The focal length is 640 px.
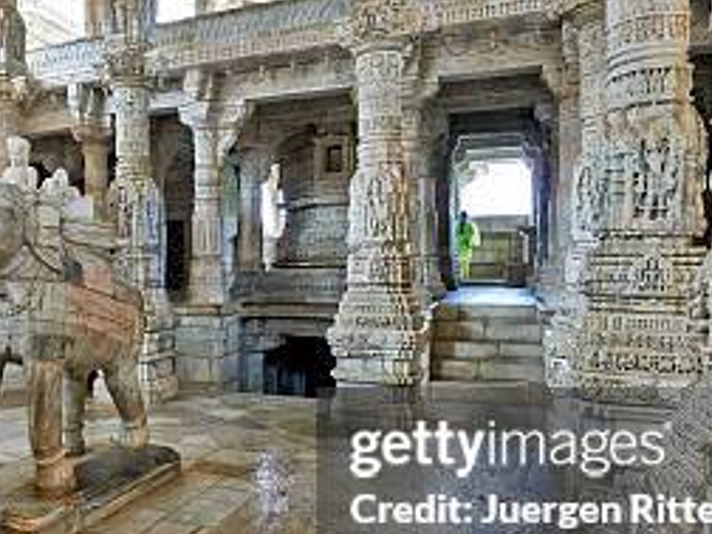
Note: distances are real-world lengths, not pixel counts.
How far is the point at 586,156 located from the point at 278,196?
33.9 feet

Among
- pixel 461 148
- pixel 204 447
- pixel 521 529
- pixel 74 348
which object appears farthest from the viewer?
pixel 461 148

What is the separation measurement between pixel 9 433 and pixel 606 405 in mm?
5319

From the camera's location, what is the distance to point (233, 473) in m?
5.38

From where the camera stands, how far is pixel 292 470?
561cm

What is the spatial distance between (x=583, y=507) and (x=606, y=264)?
1703mm

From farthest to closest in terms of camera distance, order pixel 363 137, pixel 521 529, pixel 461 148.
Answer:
pixel 461 148 > pixel 363 137 > pixel 521 529

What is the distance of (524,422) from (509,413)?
0.29 metres

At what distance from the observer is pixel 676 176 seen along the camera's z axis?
5.16 m

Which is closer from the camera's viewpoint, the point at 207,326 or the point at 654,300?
the point at 654,300

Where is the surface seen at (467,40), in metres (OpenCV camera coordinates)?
(1.41, -3.35, 10.58)

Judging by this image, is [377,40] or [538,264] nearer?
[377,40]

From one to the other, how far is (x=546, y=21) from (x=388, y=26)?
3595mm

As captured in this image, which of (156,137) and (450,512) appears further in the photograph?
(156,137)

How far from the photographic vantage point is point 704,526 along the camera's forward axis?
8.21 feet

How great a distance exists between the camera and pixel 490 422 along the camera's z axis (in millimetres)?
7692

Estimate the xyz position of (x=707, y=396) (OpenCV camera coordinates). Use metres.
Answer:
(1.21, 0.49, 2.87)

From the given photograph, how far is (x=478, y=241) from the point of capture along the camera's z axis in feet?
73.6

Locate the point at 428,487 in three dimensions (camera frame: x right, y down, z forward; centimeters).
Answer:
(46, 174, 536)

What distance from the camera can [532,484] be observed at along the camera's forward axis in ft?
18.9

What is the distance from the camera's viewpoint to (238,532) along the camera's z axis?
13.6ft

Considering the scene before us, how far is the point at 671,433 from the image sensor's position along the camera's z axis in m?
3.25

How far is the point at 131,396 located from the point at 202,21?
25.1 feet
